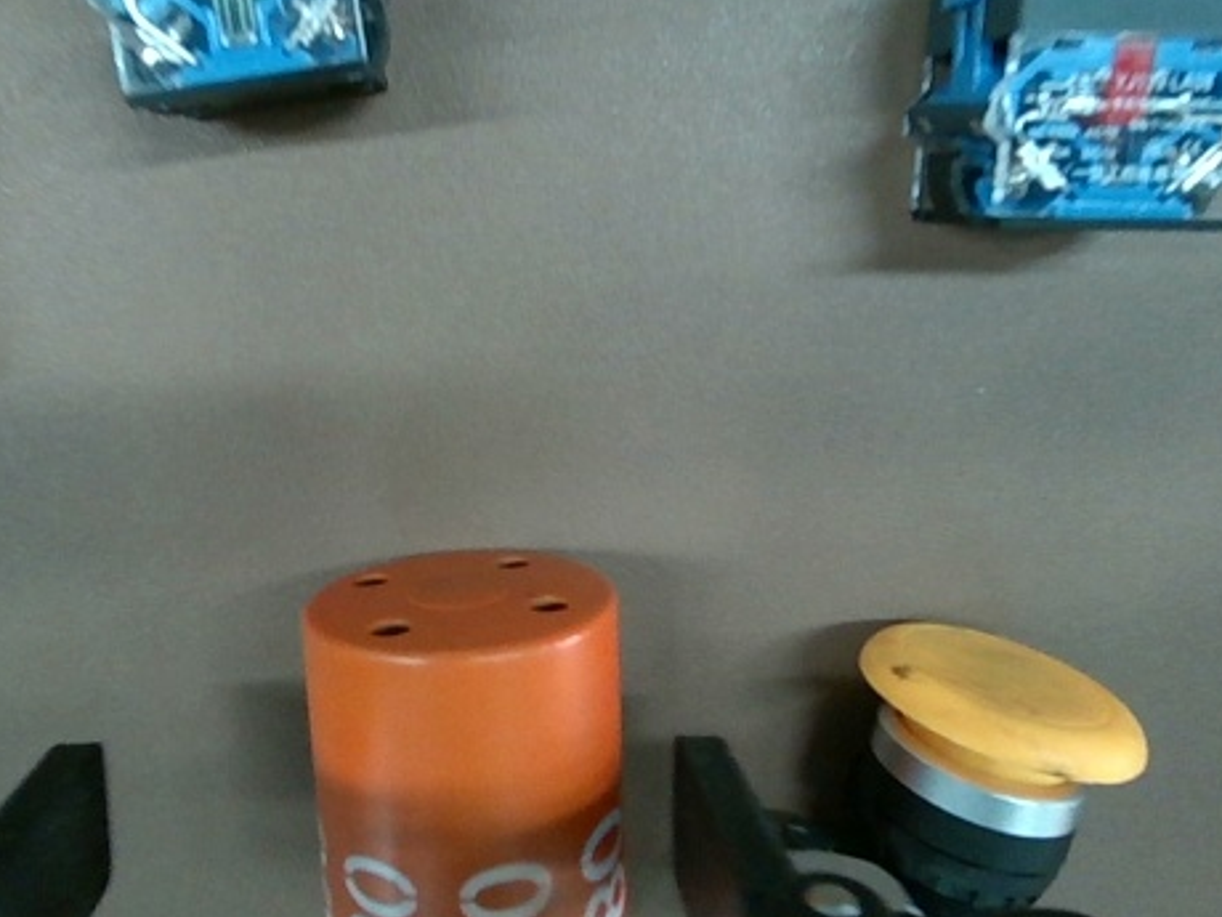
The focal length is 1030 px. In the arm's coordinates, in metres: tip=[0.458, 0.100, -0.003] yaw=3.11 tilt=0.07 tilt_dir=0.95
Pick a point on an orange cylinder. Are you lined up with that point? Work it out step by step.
Orange cylinder: pixel (466, 780)
Where the gripper would land: (395, 770)
Error right in the picture ≈ 0.012 m
Error up in the picture ≈ 0.016 m
Picture right, in the arm's axes = (cos(yaw), sin(yaw)) = (cos(3.11), sin(3.11)) = (-1.000, 0.032)
Picture up, in the arm's axes = (-sin(yaw), cos(yaw)) = (-0.032, -1.000)
Move = error right × picture right + error up × picture up = 0.012 × (-1.000, 0.032) + 0.016 × (-0.032, -1.000) = (-0.013, -0.016) m
Target = tip + move = (0.458, 0.100) + (-0.013, -0.016) = (0.445, 0.084) m
Length of the move = √((-0.013)² + (-0.016)²) = 0.021 m
Lined up (within 0.02 m)? 0.021 ≥ 0.02, so no
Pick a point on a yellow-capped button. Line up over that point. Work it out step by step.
Yellow-capped button: pixel (997, 758)
Where the gripper would land: (395, 770)
Error right in the picture ≈ 0.085 m
Error up in the picture ≈ 0.012 m
Picture right, in the arm's axes = (cos(yaw), sin(yaw)) = (cos(3.11), sin(3.11)) = (-1.000, 0.032)
Picture up, in the arm's axes = (-sin(yaw), cos(yaw)) = (-0.032, -1.000)
Move = error right × picture right + error up × picture up = 0.085 × (-1.000, 0.032) + 0.012 × (-0.032, -1.000) = (-0.085, -0.009) m
Target = tip + move = (0.458, 0.100) + (-0.085, -0.009) = (0.373, 0.091) m
Length of the move = √((-0.085)² + (-0.009)²) = 0.085 m
Lined up to begin with (within 0.02 m)? 0.085 ≥ 0.02, so no
